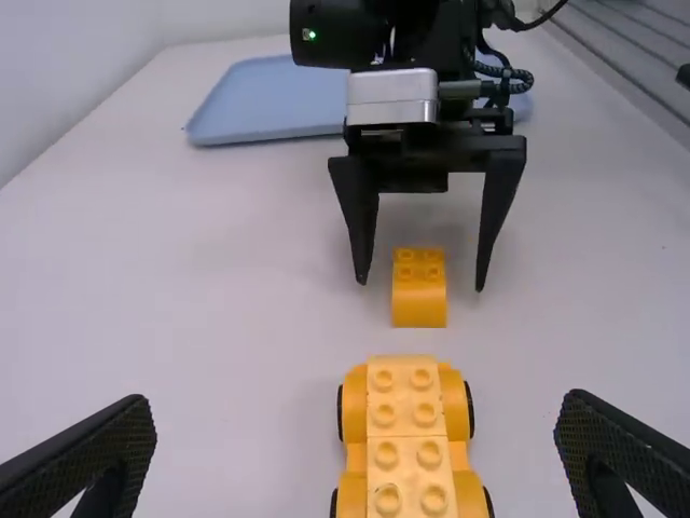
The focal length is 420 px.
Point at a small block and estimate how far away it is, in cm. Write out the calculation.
Location: (417, 288)
Endpoints: (419, 247), (419, 327)
Apparent size = 327 − 247 = 80 px
Real size ≈ 5.0 cm
Depth = focal length × real size ÷ apparent size = 420 × 5.0 ÷ 80 = 26.2 cm
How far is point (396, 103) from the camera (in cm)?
18.6
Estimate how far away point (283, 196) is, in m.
0.370
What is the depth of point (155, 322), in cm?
27.4
